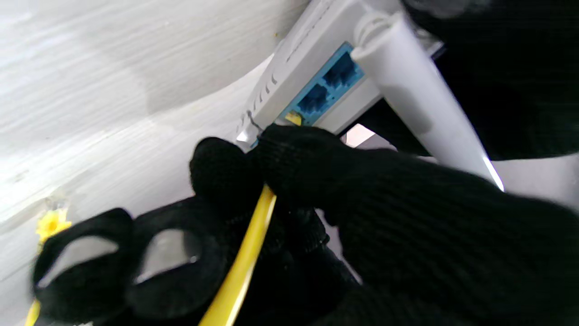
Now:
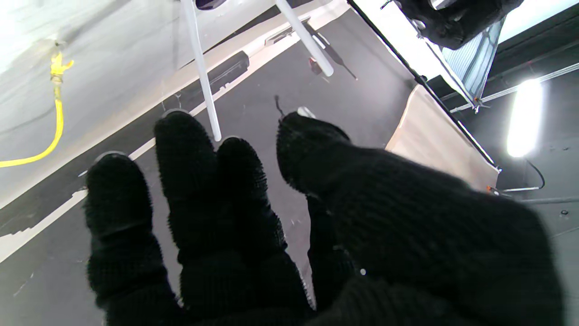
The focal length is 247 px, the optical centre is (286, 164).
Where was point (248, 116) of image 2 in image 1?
hidden
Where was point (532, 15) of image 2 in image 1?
out of view
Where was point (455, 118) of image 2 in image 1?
out of view
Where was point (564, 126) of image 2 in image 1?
out of view
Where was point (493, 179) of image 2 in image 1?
out of view
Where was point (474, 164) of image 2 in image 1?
out of view
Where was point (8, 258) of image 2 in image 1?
out of view
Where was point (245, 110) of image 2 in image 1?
hidden
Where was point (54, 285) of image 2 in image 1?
out of view
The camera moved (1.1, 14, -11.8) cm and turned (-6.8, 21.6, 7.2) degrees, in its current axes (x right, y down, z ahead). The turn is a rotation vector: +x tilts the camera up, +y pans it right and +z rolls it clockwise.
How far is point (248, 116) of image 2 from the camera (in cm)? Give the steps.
Match in image 1: hidden, so can't triangulate
Estimated depth ≈ 60.1 cm
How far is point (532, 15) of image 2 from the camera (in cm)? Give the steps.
Match in image 1: out of view, so can't triangulate
Estimated depth ≈ 269.5 cm
